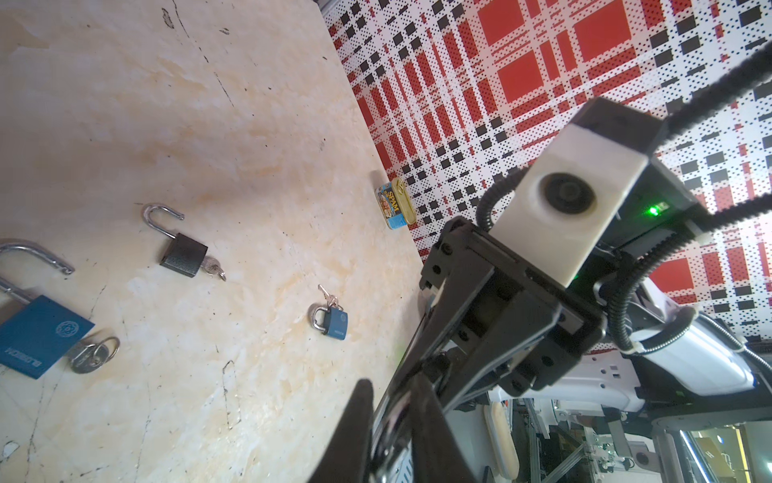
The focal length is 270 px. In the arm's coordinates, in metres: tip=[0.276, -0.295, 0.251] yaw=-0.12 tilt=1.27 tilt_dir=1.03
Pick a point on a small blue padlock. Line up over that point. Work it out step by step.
Small blue padlock: pixel (333, 326)
Where the gripper would land: (141, 422)
Gap right in the picture ≈ 0.174 m
Gap up in the picture ≈ 0.110 m
Picture right, in the arm's axes = (cos(yaw), sin(yaw)) = (cos(-0.12), sin(-0.12)) = (0.993, -0.120)
Picture up, in the arm's axes = (-sin(yaw), cos(yaw)) = (0.120, 0.993)
Move = gap right × picture right + gap up × picture up = 0.174 × (0.993, -0.120) + 0.110 × (0.120, 0.993) = (0.186, 0.088) m
New position = tip + move = (0.276, -0.295) + (0.186, 0.088) = (0.462, -0.207) m
Distance to move = √(0.186² + 0.088²) = 0.206 m
Lined up before moving (within 0.02 m)? 0.206 ≥ 0.02, so no
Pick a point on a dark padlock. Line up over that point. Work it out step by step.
Dark padlock: pixel (186, 252)
Where the gripper would land: (141, 422)
Gap right in the picture ≈ -0.023 m, ignoring height (the point only appears right of the landing spot because of the viewpoint)
Gap up in the picture ≈ 0.125 m
Picture right, in the arm's axes = (cos(yaw), sin(yaw)) = (cos(-0.12), sin(-0.12)) = (0.993, -0.120)
Picture up, in the arm's axes = (-sin(yaw), cos(yaw)) = (0.120, 0.993)
Move = gap right × picture right + gap up × picture up = -0.023 × (0.993, -0.120) + 0.125 × (0.120, 0.993) = (-0.008, 0.127) m
New position = tip + move = (0.276, -0.295) + (-0.008, 0.127) = (0.268, -0.168) m
Distance to move = √((-0.008)² + 0.127²) = 0.127 m
Lined up before moving (within 0.02 m)? 0.127 ≥ 0.02, so no
